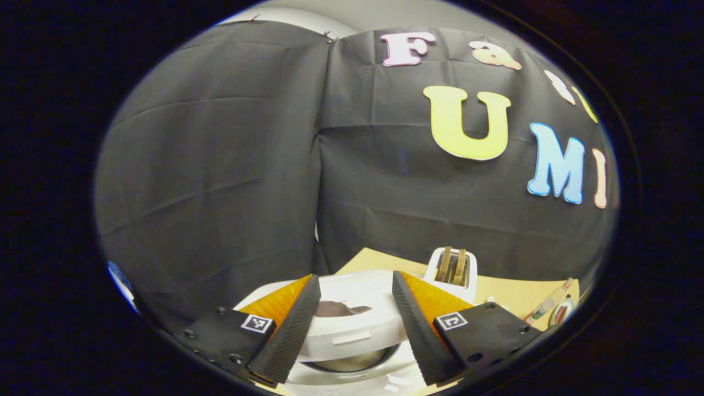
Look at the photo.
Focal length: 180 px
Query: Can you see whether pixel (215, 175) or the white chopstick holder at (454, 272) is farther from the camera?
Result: pixel (215, 175)
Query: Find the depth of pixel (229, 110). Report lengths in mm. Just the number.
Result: 468
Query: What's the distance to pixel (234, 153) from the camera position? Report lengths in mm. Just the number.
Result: 537
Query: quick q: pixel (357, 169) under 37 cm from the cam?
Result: no
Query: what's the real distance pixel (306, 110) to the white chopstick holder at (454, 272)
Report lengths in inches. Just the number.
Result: 36
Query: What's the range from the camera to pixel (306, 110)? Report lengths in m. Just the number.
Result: 0.71
